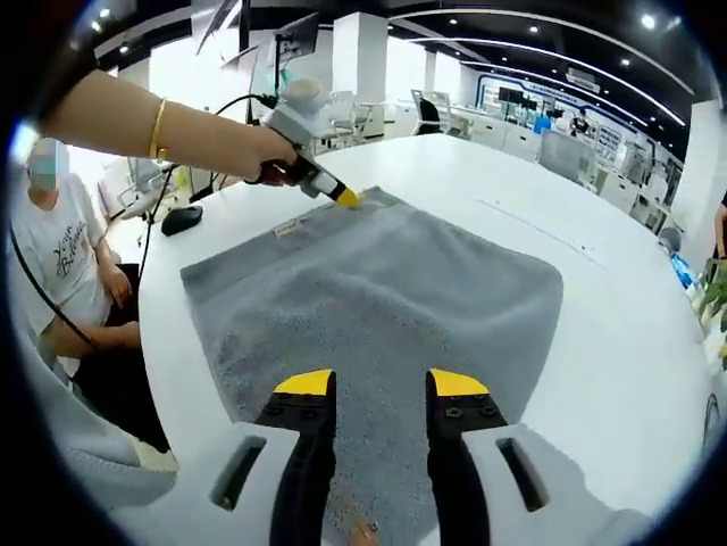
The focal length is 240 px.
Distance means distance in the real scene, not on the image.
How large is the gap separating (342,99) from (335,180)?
11.740ft

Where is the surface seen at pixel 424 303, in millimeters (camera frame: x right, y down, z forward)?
(50, 39, 237)

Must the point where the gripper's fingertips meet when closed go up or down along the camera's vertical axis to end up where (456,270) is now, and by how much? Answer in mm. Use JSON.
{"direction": "up", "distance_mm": 49}

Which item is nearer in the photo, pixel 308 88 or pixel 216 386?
pixel 216 386

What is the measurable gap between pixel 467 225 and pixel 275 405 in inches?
13.90

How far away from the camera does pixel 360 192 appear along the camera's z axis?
1.414ft

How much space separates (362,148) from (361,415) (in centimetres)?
72.9

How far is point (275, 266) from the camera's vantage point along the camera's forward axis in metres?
0.274

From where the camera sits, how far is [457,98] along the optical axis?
191.14 inches

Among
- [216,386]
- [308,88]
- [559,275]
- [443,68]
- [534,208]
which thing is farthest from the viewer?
[443,68]

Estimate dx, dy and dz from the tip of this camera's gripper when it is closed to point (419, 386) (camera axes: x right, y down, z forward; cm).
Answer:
(2.5, 4.1, 4.4)

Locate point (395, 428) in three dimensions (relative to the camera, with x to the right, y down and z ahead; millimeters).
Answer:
(16, 120, 145)

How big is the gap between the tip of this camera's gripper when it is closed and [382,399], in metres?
0.060

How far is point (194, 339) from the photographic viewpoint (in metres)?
0.190

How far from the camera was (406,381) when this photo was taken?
0.175 metres

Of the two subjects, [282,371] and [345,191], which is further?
[345,191]

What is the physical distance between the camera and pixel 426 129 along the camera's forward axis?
2357 millimetres

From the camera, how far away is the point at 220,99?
2.358 m

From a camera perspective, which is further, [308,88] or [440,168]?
[440,168]

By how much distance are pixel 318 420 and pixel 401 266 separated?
222 mm

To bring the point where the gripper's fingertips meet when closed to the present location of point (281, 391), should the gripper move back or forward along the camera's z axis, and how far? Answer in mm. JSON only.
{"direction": "back", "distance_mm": 44}

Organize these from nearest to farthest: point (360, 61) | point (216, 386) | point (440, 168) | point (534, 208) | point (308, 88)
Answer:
point (216, 386), point (308, 88), point (534, 208), point (440, 168), point (360, 61)

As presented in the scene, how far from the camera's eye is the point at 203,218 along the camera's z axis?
1.226ft

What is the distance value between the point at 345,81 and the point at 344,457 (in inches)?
205.87

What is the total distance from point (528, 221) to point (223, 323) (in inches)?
19.77

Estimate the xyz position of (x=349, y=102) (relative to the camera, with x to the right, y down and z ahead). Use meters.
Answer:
(-0.373, -2.381, 2.924)

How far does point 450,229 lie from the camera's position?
1.118ft
